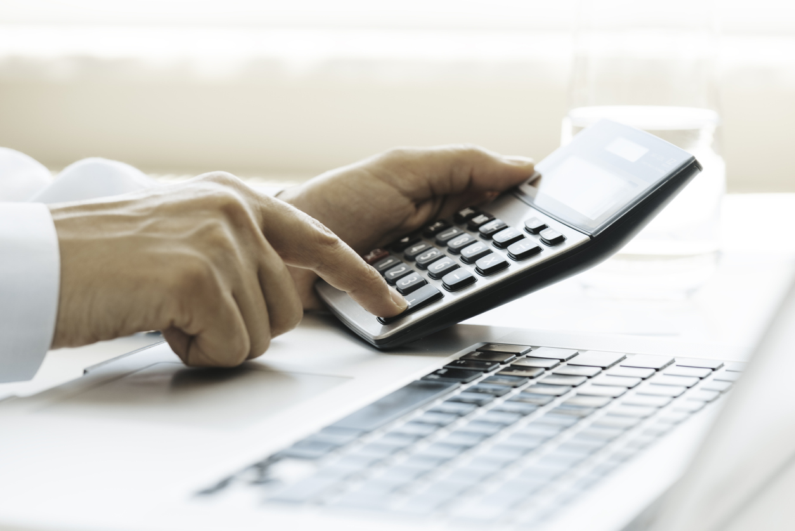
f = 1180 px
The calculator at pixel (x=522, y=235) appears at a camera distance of 49 cm.
